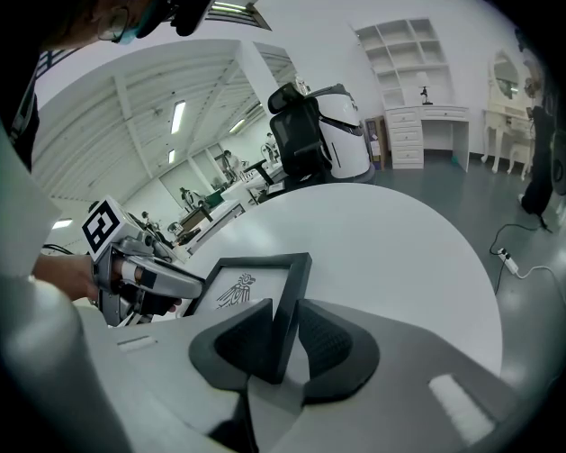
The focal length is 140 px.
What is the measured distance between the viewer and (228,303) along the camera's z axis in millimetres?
139

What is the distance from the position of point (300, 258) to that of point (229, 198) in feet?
13.687

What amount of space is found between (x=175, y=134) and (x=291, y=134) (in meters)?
4.029

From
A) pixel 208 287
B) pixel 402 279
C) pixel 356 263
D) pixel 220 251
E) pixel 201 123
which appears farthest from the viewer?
pixel 201 123

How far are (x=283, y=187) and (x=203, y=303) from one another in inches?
39.23

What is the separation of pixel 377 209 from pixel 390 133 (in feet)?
6.066

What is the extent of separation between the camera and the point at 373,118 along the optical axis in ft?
3.763

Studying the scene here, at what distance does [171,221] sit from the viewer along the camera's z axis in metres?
4.622

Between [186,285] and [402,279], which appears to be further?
[186,285]

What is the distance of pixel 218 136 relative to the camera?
15.629ft

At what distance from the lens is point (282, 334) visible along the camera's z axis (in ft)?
0.322

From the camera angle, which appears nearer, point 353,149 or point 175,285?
point 175,285

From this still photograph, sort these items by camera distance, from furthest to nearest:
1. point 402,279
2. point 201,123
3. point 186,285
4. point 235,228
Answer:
point 201,123 > point 235,228 > point 186,285 > point 402,279

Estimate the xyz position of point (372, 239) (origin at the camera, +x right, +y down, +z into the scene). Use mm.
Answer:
(96, 13, 130)

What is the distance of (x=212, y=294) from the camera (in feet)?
0.528

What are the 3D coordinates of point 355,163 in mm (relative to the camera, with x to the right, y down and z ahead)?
(661, -577, 1088)

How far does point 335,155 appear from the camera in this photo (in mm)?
1113

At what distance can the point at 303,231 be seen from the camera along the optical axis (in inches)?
7.54

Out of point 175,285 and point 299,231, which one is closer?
point 175,285

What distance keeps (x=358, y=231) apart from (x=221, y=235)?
0.984 feet

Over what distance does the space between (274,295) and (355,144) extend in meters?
1.348

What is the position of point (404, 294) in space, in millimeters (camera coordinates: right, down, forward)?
(94, 53, 77)

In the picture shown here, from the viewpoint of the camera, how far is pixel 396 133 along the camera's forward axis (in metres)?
1.111
